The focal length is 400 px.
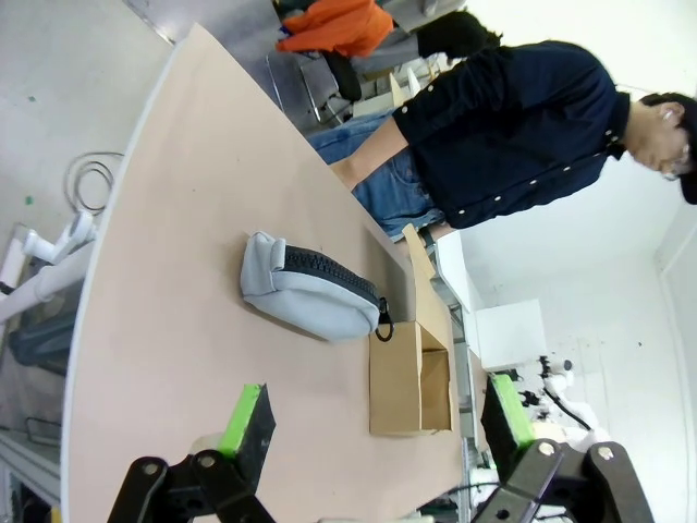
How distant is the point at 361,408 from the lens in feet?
1.931

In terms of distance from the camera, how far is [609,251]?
2.978m

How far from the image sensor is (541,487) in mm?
71

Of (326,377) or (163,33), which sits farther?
(163,33)

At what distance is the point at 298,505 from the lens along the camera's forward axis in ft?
1.305

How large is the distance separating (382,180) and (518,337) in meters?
1.888

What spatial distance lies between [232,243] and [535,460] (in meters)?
0.371

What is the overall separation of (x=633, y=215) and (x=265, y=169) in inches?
126.45

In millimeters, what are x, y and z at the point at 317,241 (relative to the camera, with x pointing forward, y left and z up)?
(576, 46, 38)

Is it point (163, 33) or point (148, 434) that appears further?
point (163, 33)

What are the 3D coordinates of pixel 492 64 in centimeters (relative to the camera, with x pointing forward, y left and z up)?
(62.7, -26.4, 37.3)

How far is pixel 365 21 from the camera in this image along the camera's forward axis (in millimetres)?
1867

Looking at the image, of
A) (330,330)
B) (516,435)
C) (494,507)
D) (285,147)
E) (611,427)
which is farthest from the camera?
(611,427)

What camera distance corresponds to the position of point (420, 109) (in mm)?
718

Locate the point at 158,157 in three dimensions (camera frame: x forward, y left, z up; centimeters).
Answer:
(32.4, 17.5, 10.1)

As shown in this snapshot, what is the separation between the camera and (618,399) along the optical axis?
2.693 meters

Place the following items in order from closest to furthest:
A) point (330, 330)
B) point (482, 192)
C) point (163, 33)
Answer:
point (330, 330) → point (482, 192) → point (163, 33)

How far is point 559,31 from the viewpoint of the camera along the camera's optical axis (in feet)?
6.320

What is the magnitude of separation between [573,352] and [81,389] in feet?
11.872

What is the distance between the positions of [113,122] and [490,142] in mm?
1194

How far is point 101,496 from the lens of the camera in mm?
205

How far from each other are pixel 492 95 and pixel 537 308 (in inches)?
78.17

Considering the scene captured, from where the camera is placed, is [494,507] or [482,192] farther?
[482,192]
